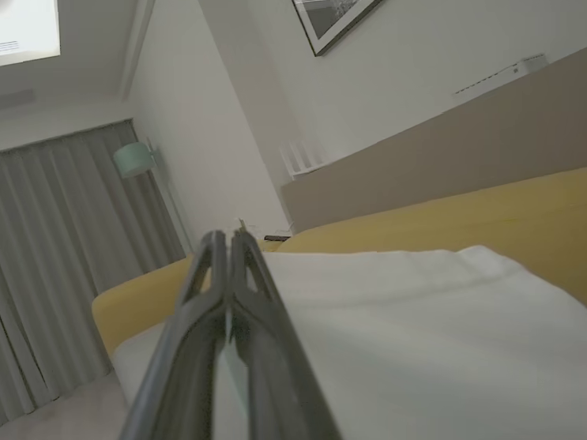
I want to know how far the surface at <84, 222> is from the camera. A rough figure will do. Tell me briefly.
The surface at <84, 222> has a depth from the camera of 3.1 meters.
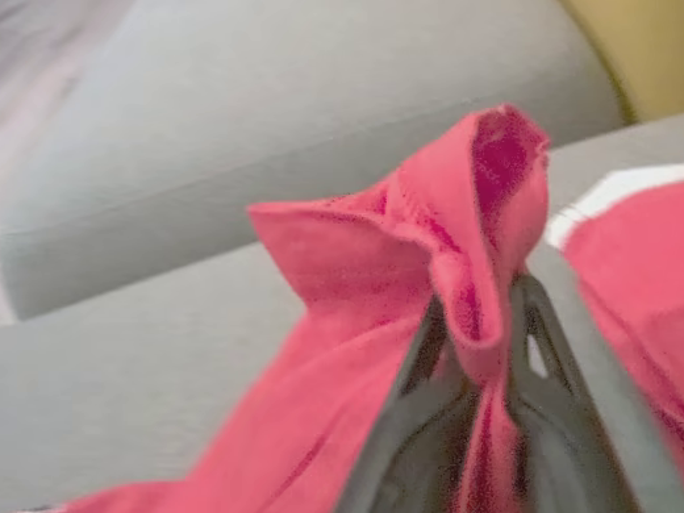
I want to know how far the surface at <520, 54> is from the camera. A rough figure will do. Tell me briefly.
The surface at <520, 54> has a depth from the camera of 0.5 meters.
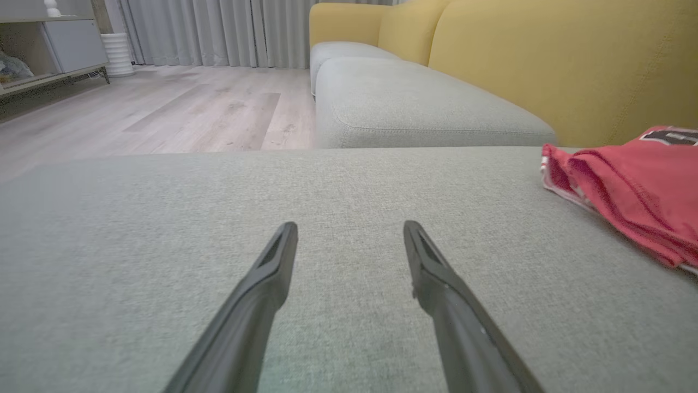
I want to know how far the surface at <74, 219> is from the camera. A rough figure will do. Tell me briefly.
The surface at <74, 219> has a depth from the camera of 0.2 meters.
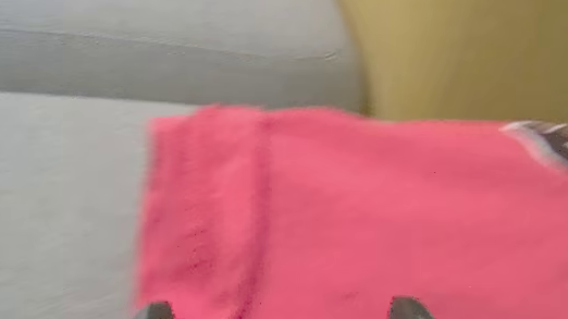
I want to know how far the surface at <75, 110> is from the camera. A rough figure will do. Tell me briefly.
The surface at <75, 110> has a depth from the camera of 0.3 meters.
